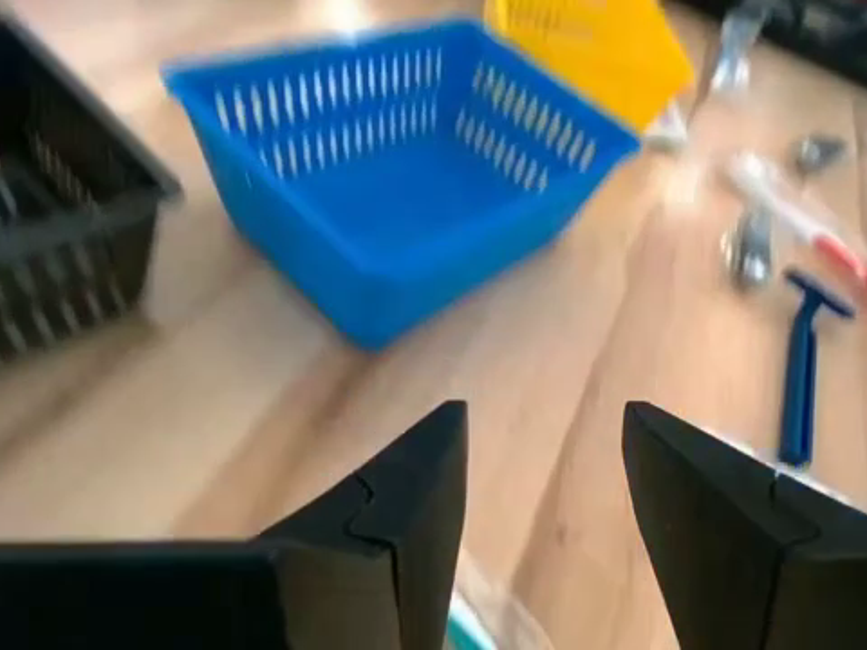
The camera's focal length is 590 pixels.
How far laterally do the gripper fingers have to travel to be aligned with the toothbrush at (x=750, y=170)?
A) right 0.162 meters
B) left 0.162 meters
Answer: A
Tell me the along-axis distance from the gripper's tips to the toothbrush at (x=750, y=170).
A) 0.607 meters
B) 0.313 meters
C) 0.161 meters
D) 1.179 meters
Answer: B
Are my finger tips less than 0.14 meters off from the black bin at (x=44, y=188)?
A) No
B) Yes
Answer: A
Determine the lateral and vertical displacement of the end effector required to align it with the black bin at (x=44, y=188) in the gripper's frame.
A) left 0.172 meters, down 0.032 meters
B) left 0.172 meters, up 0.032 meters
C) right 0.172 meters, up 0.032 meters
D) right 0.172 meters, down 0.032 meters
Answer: B
